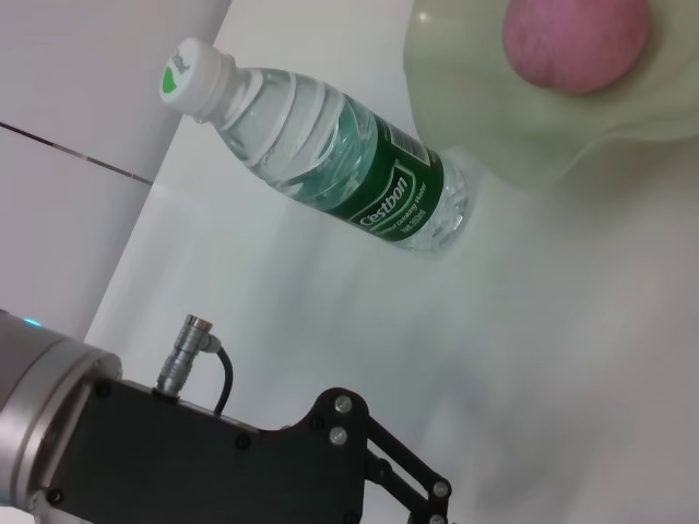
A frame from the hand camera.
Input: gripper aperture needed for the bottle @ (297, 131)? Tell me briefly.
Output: To fit around the bottle @ (297, 131), the fingers should spread 2.2 inches.
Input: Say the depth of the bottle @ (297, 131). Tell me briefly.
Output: The bottle @ (297, 131) has a depth from the camera of 12.2 inches.
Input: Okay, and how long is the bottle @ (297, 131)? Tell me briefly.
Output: The maximum extent of the bottle @ (297, 131) is roughly 7.0 inches.
